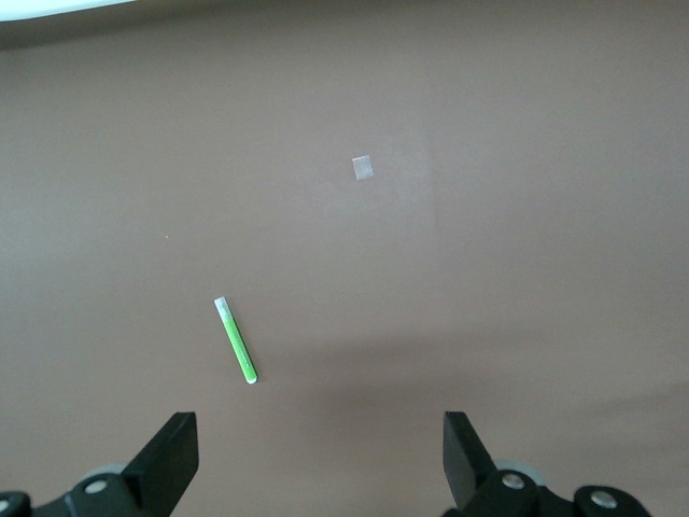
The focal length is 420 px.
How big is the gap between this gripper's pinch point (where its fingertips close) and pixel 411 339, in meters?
0.433

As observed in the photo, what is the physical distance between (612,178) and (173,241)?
2.010ft

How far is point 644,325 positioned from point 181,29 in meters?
0.760

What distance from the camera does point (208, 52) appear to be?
58.9 centimetres

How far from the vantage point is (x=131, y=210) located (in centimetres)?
61.3

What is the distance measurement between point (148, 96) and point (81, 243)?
242mm

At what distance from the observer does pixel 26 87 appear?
24.34 inches

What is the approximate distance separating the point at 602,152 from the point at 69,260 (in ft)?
2.543

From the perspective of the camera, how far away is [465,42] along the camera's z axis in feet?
1.821

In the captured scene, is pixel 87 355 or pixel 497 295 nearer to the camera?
pixel 497 295

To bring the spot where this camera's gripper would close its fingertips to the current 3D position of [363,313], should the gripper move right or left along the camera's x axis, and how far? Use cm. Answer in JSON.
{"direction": "right", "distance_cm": 3.2}

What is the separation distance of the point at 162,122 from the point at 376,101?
0.311 metres

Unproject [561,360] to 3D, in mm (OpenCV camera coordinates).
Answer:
(291, 132, 565)

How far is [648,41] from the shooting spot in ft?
1.750

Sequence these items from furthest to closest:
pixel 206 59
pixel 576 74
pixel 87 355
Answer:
pixel 87 355, pixel 206 59, pixel 576 74

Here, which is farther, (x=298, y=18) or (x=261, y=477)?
(x=261, y=477)

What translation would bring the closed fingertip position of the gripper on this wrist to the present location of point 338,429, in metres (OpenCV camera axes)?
(-0.003, 0.177, 0.436)

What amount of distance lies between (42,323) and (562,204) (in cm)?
78.1

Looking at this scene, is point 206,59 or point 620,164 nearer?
point 620,164

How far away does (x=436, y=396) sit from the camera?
584 mm

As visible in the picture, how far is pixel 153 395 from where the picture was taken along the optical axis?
2.054 feet

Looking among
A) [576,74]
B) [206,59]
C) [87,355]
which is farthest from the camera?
[87,355]

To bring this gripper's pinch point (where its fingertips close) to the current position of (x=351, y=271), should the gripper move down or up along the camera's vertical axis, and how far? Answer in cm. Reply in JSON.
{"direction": "up", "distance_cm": 5.0}

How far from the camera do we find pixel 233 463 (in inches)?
24.39

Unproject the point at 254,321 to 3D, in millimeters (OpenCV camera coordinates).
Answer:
(-135, 84, 604)

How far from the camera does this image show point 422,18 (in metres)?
0.559

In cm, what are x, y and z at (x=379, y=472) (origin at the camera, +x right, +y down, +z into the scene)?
(4.6, 30.1, 59.8)
